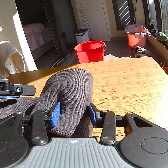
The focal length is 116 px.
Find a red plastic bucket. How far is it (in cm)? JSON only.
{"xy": [90, 51], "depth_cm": 111.8}
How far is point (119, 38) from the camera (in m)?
2.22
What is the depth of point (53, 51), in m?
2.29
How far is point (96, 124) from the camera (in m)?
0.10
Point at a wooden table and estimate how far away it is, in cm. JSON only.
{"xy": [127, 84], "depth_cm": 24.8}
